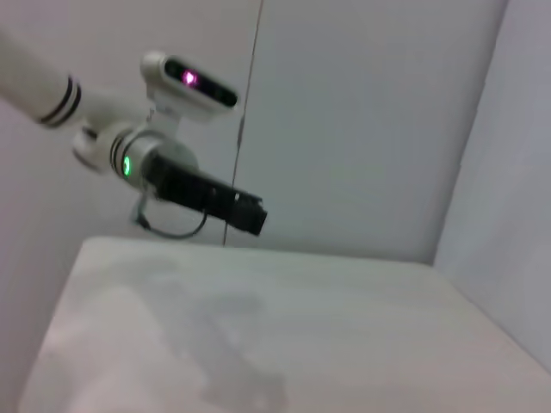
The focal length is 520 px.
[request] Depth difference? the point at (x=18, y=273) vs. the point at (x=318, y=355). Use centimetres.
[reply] 23.0
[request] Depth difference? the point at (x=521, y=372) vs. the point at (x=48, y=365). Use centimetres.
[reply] 15.2
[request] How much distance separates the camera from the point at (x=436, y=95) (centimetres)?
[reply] 88.2
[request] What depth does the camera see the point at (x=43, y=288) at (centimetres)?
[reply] 87.6
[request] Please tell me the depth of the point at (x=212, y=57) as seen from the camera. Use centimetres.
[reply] 78.8
